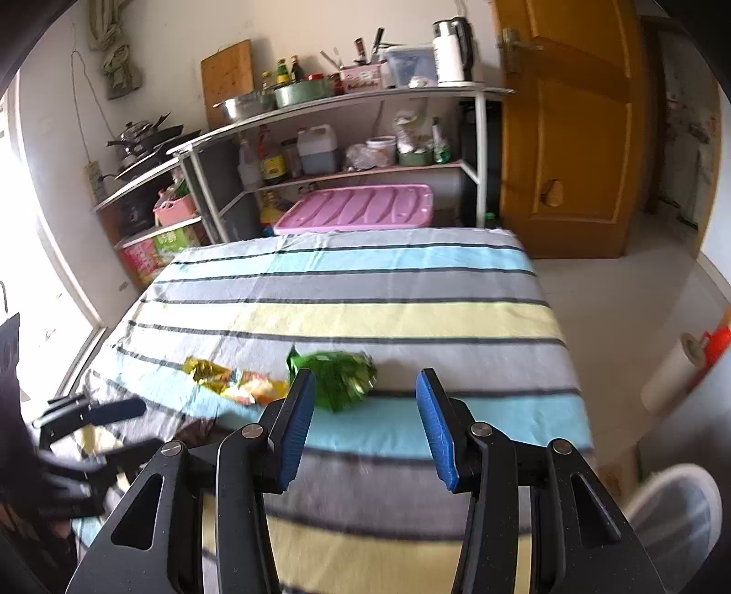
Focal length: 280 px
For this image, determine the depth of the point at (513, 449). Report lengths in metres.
0.065 metres
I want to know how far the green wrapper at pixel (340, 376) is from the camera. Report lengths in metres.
0.187 metres
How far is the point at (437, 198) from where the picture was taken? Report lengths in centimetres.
118.9 centimetres
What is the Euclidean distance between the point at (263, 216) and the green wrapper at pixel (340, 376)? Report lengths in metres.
1.301 metres
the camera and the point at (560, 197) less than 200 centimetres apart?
yep
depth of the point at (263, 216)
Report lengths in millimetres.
1289 millimetres
